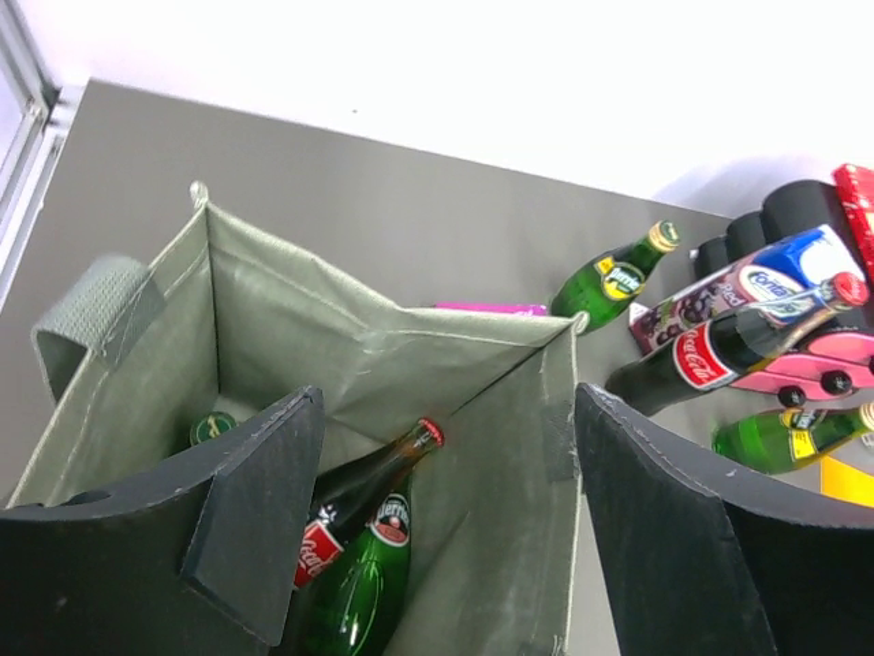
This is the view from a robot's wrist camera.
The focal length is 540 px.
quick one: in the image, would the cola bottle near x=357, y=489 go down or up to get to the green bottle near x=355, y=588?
down
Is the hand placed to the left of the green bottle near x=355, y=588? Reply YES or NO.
NO.
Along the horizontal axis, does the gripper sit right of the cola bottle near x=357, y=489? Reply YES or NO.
YES.
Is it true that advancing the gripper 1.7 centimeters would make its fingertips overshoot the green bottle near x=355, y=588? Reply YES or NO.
NO.
